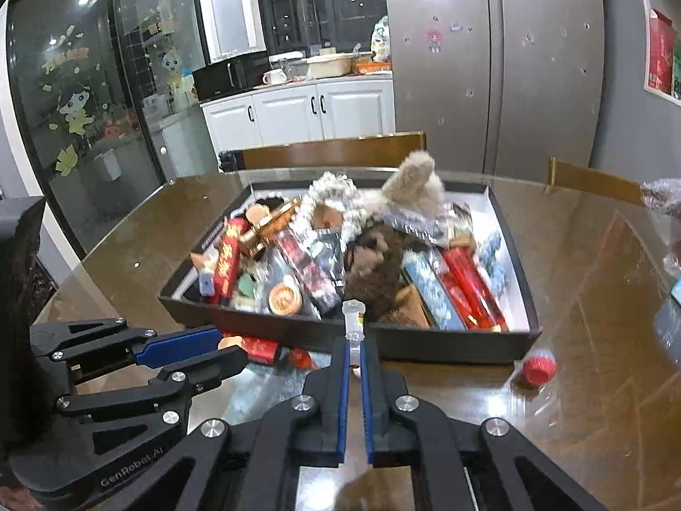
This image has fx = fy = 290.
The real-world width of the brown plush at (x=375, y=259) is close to 36 mm.
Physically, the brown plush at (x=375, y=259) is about 64 mm in length.
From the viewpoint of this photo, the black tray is 189 mm away.
